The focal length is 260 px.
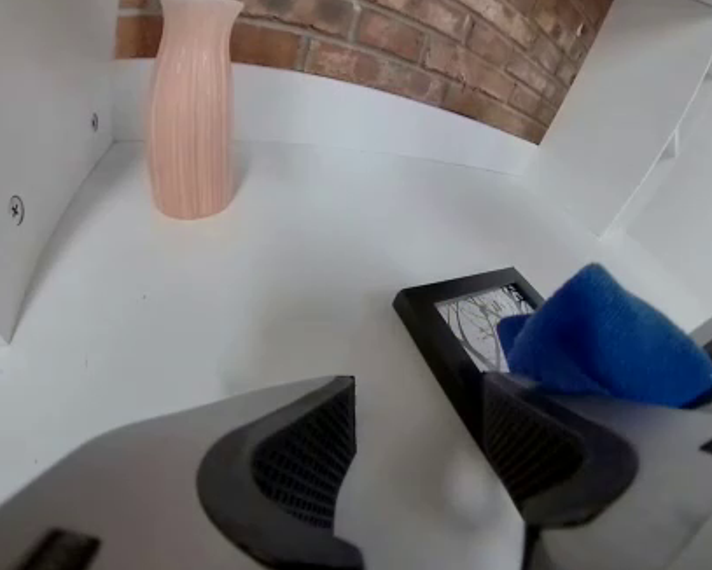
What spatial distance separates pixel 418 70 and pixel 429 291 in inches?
14.99

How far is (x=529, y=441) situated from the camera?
0.226ft

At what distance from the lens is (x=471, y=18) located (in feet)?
0.86

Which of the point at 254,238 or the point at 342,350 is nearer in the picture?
the point at 342,350

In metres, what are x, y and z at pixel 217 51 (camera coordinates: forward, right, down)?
(0.107, -0.083, -0.120)

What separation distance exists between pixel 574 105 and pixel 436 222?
0.46 meters

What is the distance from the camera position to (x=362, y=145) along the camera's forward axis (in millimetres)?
316

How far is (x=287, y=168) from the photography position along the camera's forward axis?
237mm

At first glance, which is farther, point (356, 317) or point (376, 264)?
point (376, 264)

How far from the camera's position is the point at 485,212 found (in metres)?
0.28

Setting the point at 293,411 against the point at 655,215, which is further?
the point at 655,215

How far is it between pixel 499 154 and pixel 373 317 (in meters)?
0.46

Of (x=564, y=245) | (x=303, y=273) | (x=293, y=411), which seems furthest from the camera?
(x=564, y=245)

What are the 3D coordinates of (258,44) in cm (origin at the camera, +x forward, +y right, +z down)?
(24.0, -13.4, -27.7)

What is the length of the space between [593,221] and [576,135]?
177 mm

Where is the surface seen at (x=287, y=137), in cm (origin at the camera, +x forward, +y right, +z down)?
(27.7, -8.4, -16.6)

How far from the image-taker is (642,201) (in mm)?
301

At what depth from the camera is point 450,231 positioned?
0.23 meters

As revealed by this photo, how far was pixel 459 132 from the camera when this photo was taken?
34.9cm

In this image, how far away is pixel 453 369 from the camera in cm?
11.7

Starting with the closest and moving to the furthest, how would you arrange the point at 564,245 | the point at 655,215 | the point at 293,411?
the point at 293,411 < the point at 564,245 < the point at 655,215

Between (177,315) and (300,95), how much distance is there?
0.25 meters

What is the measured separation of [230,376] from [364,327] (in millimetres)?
67
